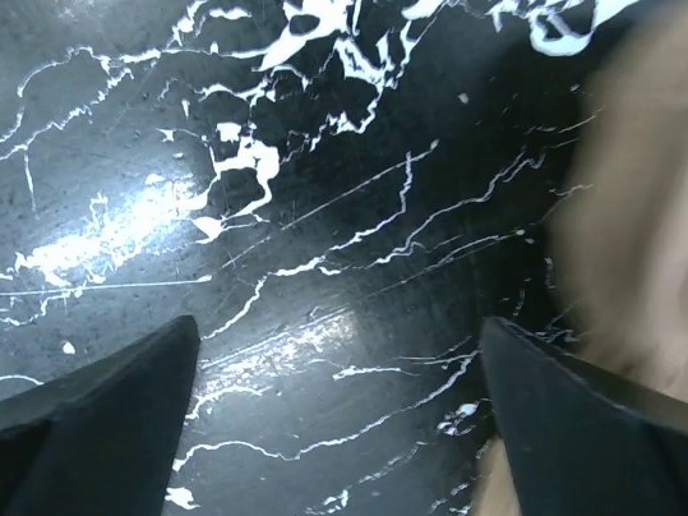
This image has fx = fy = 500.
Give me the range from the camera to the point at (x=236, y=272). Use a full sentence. The point at (x=236, y=272) lies at roughly 184 mm from the camera.
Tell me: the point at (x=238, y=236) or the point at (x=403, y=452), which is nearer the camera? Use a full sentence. In the comparison between the point at (x=238, y=236) and the point at (x=403, y=452), the closer to the camera is the point at (x=238, y=236).
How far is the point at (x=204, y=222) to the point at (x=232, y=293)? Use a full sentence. Between the point at (x=204, y=222) and the point at (x=232, y=293), the distance is 28 mm.
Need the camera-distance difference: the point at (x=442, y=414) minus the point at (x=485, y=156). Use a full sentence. Relative to the point at (x=485, y=156), the point at (x=442, y=414) is further back by 37 mm.
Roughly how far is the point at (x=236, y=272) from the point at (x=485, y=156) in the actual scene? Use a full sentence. The straight-line distance between the point at (x=236, y=272) and the point at (x=485, y=156) is 99 mm.
